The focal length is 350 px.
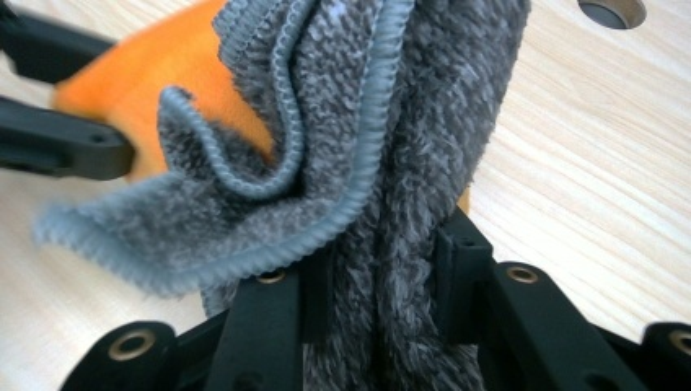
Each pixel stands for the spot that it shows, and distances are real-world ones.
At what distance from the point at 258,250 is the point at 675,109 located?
11.41 inches

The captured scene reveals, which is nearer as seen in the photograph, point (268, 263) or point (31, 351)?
point (268, 263)

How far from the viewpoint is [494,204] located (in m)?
0.201

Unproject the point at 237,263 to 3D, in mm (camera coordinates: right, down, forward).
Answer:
(-22, 14, 73)

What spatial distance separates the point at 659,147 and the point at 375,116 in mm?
240

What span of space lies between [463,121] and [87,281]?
0.195m

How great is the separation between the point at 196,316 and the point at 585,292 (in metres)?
0.200

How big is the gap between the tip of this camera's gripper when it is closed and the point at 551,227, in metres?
0.137

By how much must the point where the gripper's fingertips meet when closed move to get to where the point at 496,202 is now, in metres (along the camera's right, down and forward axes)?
(0.078, -0.005, 0.089)

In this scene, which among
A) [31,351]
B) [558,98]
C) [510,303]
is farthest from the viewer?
[558,98]

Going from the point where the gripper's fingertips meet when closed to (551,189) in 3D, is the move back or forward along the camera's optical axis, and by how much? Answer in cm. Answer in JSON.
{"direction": "forward", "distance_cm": 9.3}

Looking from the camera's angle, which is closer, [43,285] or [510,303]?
[510,303]

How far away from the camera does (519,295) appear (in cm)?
6.5

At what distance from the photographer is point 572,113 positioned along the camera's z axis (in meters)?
0.226

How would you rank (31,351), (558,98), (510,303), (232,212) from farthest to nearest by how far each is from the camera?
(558,98)
(31,351)
(232,212)
(510,303)

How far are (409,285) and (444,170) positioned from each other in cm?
2.8

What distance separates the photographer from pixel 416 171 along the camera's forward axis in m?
0.081

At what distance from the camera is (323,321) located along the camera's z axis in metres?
0.078

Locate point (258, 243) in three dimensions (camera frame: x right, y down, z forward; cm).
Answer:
(-1.8, 1.0, 7.5)

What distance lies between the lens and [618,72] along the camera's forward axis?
0.240 meters

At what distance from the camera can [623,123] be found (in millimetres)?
225

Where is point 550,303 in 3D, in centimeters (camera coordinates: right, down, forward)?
(3.7, 1.9, 6.3)

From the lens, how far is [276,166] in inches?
3.51

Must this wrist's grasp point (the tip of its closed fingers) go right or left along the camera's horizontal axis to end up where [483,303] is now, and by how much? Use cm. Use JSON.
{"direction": "right", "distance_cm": 2.1}

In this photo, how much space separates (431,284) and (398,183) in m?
0.025

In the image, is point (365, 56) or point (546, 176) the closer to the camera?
point (365, 56)

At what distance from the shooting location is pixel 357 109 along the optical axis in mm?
73
